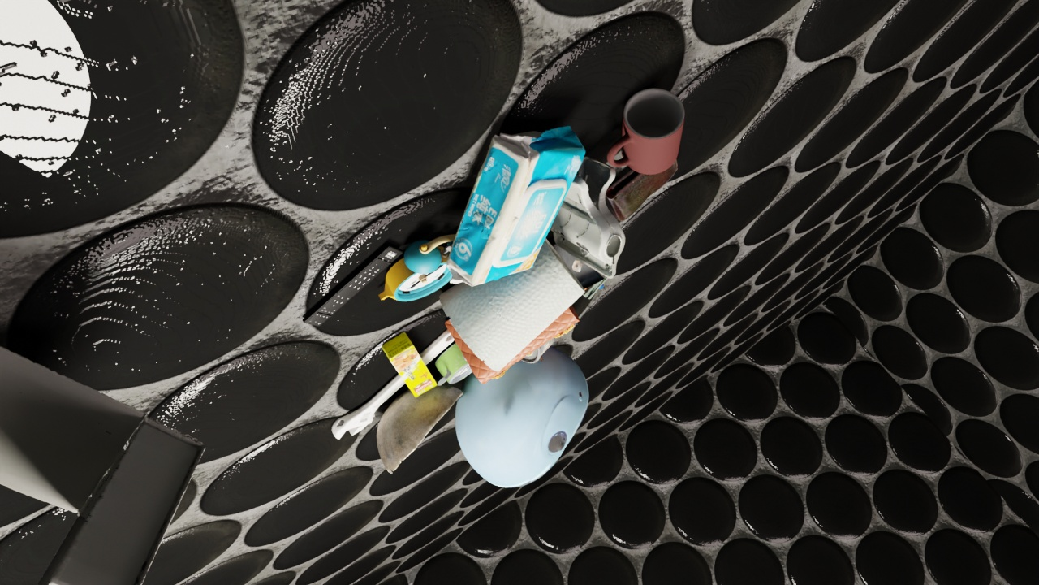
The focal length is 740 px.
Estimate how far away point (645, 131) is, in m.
0.890
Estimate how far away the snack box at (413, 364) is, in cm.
111.9
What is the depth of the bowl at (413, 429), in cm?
123.8
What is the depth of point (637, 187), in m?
1.079
